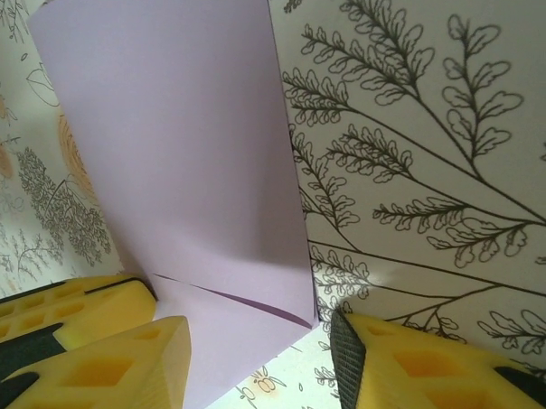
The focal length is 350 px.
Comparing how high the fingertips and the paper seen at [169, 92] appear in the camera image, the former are lower.
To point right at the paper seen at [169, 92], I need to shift 1 inch to the left and 2 inches up.
